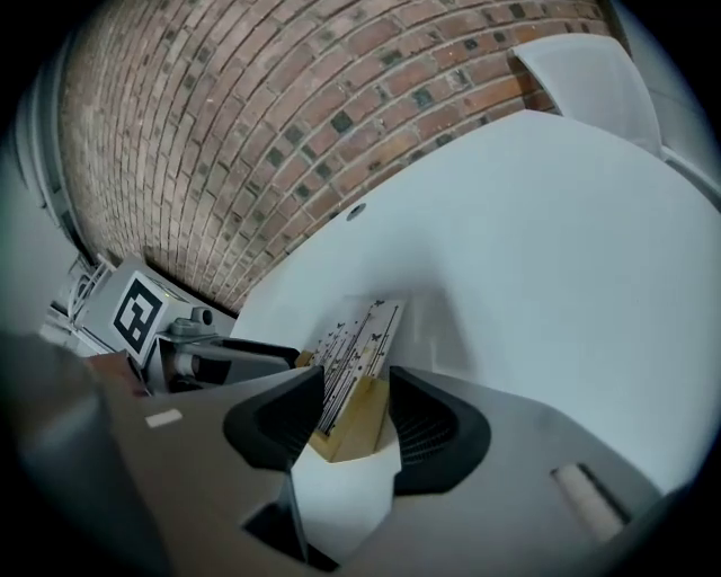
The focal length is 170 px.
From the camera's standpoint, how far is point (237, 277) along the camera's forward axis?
731 mm

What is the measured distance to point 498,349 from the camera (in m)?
0.089

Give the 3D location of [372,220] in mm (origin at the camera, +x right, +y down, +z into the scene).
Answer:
(25, -124, 303)

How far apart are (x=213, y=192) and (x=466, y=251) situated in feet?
2.209

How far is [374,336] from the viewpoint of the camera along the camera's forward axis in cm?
14.6

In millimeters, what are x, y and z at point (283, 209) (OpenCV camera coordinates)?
(-228, -236, 463)

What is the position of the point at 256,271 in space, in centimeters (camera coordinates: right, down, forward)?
(-45.5, -7.1, 68.7)

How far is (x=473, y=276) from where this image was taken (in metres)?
0.128

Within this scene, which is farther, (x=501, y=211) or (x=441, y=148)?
(x=441, y=148)

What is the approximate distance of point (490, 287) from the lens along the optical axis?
11.3 cm

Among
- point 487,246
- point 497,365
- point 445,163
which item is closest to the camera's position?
point 497,365

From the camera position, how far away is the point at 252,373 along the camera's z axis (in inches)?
4.76

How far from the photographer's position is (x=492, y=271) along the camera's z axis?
11.8 centimetres

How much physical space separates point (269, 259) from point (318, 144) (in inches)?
18.17

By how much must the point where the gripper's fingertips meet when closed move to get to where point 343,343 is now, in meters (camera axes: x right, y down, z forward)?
(-0.008, 0.002, 0.055)

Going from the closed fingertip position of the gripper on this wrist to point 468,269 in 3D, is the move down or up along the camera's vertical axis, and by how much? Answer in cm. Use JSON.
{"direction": "up", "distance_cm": 6.8}

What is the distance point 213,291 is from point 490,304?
1.220 metres

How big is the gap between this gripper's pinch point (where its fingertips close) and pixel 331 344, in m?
0.066

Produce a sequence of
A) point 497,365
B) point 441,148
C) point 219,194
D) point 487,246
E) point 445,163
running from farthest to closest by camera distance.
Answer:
point 219,194 > point 441,148 > point 445,163 > point 487,246 > point 497,365

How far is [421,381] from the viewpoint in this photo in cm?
7.1

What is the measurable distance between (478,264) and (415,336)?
3.30 inches

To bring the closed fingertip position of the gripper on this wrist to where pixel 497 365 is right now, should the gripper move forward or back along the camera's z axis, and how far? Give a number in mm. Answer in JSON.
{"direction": "back", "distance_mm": 21}

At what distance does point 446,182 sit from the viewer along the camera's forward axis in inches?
8.58

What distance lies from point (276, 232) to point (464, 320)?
588 millimetres

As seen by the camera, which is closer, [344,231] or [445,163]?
[445,163]

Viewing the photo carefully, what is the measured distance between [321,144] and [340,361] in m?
0.446

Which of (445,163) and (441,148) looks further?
(441,148)
